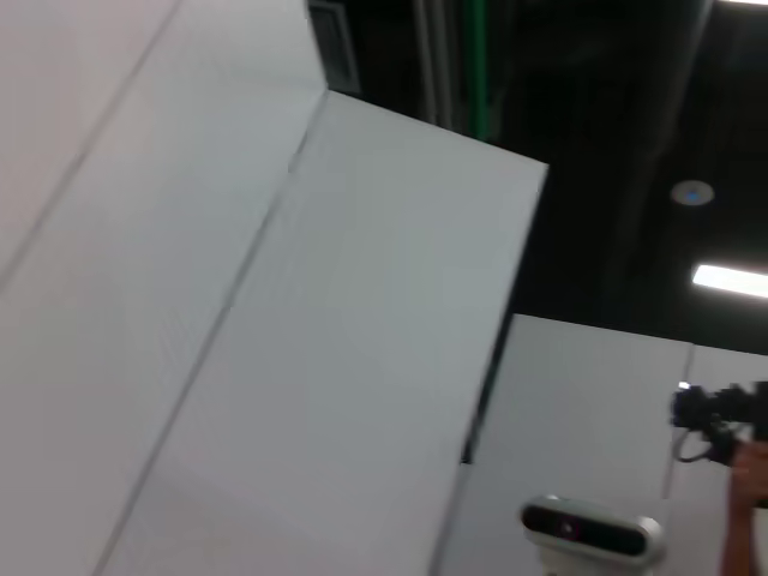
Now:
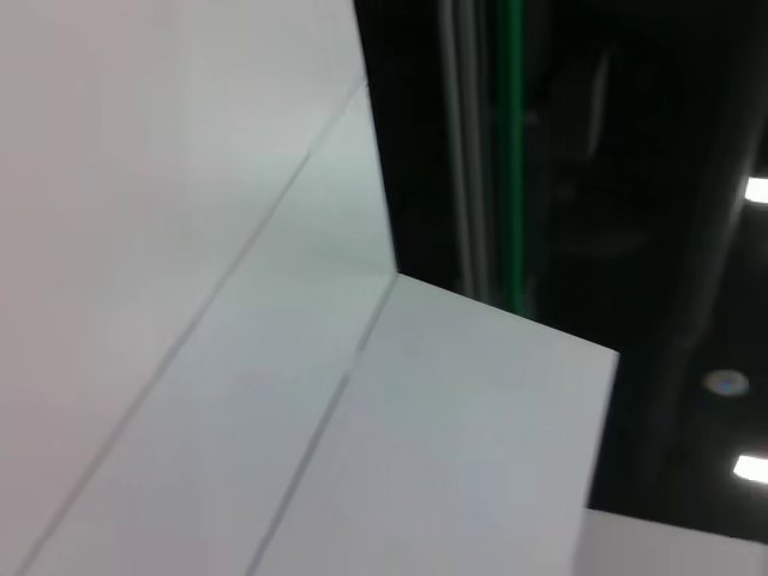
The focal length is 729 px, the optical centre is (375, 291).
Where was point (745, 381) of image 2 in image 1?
[711, 190]
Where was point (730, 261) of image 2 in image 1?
[700, 67]
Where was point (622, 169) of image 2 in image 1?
out of view
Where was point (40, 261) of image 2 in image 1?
out of view
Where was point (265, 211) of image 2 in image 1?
[160, 27]
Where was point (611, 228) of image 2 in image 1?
[582, 36]
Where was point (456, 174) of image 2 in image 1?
out of view
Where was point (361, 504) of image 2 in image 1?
[295, 316]
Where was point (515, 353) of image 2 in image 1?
[447, 169]
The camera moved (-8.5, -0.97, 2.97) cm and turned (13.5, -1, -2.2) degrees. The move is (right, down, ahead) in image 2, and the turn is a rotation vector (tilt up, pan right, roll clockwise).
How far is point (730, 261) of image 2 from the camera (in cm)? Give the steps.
In image 1: (700, 67)
Lens distortion: small
With the camera's turn undone = (700, 67) rotated by (-13.5, 1, 2.2) degrees = (707, 257)
Shift in x = 707 - 730 = -23 px
Pixels from centre = 707 - 375 = 332 px
Depth = (focal length * move right - pixels from centre * move ahead) / shift = (729 * (-8.5) - 332 * 2.97) / (-23) = (-6196.5 - 986.04) / (-23) = -7182.54 / (-23) = 312.3 cm
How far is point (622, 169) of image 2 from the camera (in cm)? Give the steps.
In image 1: out of view, so can't triangulate
Depth by eye ≈ 322.3 cm
